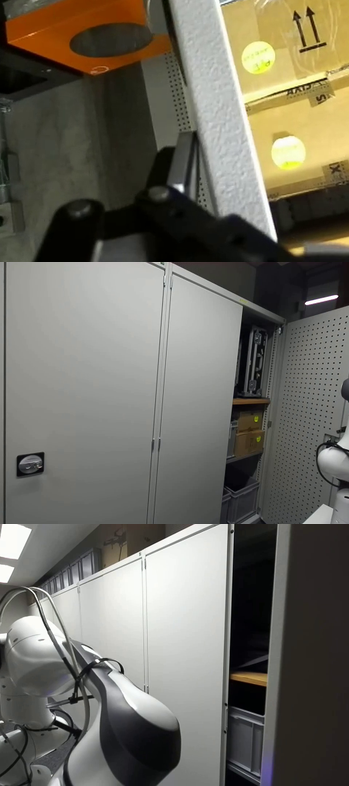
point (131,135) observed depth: 121.7cm.
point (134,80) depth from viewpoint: 124.1cm.
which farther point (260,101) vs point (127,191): Point (127,191).
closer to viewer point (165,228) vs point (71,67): Point (165,228).
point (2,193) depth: 126.8cm.
